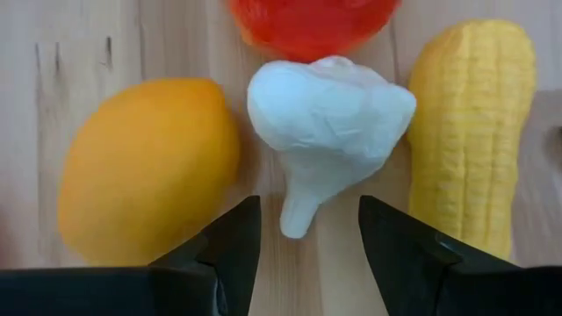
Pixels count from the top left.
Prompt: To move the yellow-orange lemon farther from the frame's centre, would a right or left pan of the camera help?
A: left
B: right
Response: B

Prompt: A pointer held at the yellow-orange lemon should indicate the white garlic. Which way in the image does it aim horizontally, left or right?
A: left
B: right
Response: B

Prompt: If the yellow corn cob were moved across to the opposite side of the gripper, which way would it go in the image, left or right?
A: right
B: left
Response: B

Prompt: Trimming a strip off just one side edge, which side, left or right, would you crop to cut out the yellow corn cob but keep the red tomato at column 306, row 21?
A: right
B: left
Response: A

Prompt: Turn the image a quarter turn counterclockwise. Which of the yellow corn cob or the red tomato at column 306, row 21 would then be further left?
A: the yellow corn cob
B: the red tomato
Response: B

